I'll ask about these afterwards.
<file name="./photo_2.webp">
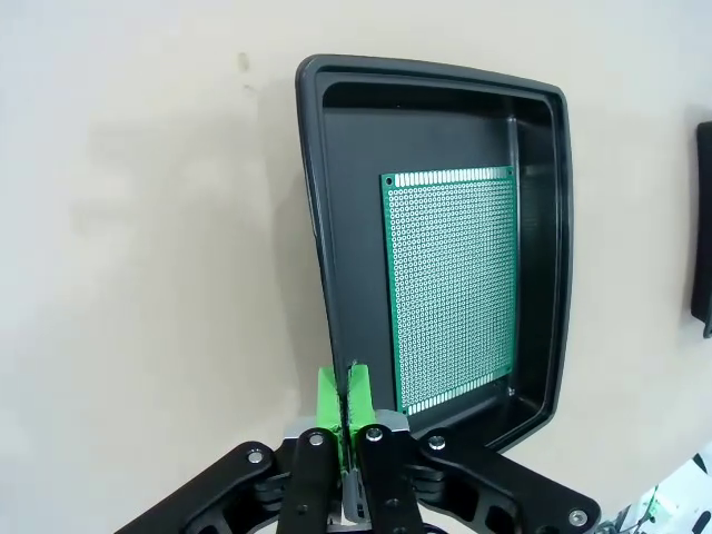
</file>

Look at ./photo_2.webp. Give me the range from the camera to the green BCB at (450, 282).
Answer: About 17.9 cm
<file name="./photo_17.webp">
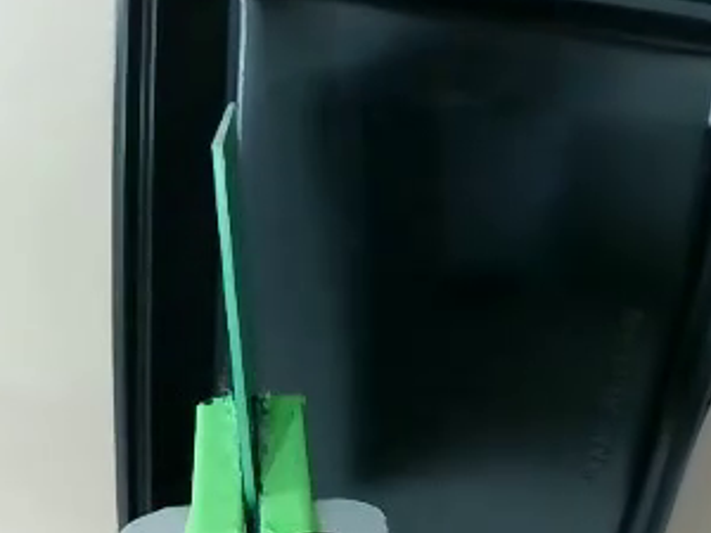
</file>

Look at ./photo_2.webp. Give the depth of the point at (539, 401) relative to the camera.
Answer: About 20.3 cm
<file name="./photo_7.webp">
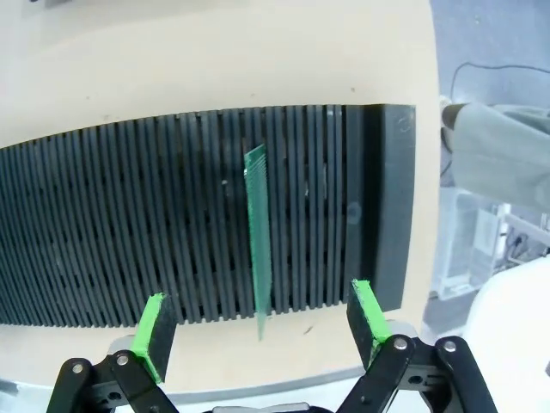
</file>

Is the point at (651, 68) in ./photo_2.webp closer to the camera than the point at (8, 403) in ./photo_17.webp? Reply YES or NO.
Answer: YES
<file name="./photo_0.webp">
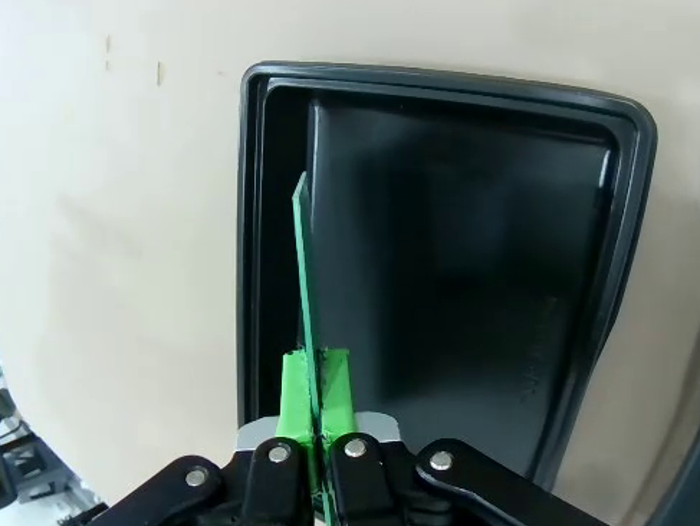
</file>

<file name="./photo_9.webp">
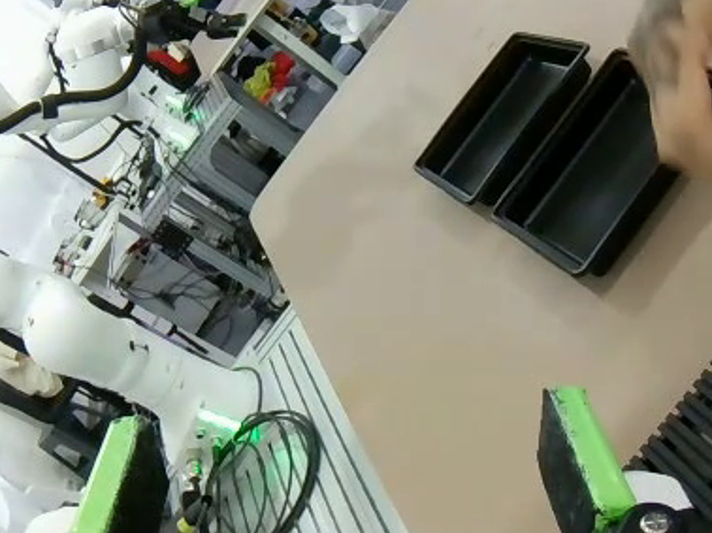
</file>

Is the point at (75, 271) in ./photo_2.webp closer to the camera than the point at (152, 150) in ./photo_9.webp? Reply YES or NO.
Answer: YES
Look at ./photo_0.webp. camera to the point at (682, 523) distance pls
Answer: About 15.5 cm
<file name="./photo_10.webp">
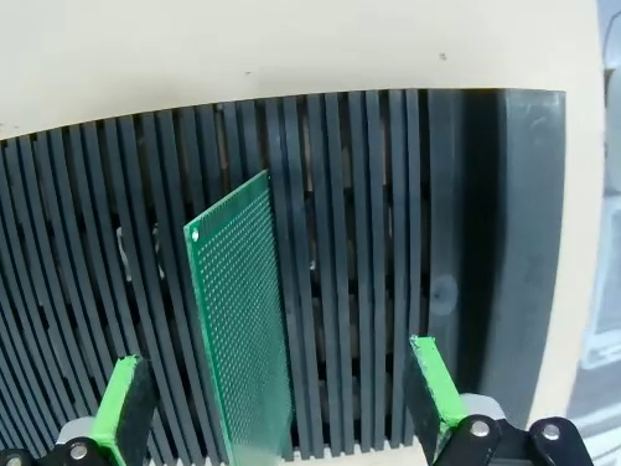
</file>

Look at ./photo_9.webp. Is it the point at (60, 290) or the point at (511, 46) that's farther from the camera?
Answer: The point at (60, 290)
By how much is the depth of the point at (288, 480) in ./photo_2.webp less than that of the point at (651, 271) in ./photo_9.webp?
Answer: 36.4 cm
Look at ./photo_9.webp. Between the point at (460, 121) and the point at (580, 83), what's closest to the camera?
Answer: The point at (580, 83)
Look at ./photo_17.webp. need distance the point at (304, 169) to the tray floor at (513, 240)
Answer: About 5.4 cm
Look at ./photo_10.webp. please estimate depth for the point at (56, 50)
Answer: About 17.0 cm
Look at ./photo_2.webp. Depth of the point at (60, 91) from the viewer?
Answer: About 13.6 cm
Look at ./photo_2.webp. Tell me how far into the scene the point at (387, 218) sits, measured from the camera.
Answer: About 16.1 cm
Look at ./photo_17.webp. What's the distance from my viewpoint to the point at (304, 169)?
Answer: About 20.4 cm
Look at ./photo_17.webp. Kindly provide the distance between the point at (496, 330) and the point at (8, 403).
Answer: About 19.9 cm
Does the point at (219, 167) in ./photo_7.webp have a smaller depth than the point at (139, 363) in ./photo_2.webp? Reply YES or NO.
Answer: NO
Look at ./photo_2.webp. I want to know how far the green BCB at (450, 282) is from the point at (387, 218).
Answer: About 4.4 cm
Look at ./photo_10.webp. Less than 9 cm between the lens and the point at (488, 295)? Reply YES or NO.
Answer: NO
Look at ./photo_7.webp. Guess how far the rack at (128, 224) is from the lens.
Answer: About 23.2 cm
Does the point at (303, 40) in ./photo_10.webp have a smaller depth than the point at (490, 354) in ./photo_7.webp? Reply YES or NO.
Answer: YES
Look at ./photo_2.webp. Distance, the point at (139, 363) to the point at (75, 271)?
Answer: About 5.4 cm
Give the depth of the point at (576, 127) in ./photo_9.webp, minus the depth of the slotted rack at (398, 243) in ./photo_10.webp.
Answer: 37.9 cm
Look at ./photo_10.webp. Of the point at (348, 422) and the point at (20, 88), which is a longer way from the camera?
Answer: The point at (348, 422)
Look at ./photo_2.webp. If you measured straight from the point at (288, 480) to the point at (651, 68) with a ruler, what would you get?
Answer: About 32.5 cm
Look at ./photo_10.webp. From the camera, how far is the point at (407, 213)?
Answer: About 18.2 cm
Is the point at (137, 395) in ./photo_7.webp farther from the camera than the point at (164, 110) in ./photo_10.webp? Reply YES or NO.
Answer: NO
